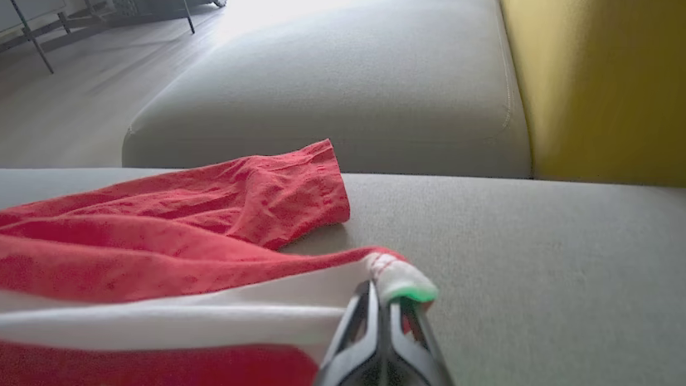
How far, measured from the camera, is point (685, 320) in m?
0.202

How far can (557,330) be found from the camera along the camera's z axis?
0.677 feet

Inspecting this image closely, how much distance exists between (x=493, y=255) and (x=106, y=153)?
133.3 centimetres

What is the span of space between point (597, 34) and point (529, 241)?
217 mm

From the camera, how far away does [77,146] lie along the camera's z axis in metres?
1.365

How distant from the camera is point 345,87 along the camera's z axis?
0.561m

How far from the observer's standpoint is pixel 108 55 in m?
2.100

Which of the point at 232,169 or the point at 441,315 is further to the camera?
the point at 232,169

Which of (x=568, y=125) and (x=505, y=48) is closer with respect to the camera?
(x=568, y=125)

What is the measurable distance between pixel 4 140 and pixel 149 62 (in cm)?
67.8

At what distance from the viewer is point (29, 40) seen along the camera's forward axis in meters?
2.524

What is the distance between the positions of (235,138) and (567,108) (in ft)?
1.307

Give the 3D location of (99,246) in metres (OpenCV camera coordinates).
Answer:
(-0.148, 0.033, 0.260)

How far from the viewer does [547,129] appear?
1.434 ft

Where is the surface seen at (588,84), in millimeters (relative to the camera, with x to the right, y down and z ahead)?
(231, -102, 374)

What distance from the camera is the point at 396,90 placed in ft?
1.770

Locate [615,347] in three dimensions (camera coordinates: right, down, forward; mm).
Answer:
(140, 79, 195)

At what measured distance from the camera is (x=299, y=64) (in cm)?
64.4

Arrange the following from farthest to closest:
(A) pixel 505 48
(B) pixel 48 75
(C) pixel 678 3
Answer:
(B) pixel 48 75 > (A) pixel 505 48 > (C) pixel 678 3

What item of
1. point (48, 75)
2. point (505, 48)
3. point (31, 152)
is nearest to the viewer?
point (505, 48)

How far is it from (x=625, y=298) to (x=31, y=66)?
262.3 cm

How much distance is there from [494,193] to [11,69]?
2.596 metres

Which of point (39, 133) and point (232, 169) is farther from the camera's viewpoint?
point (39, 133)
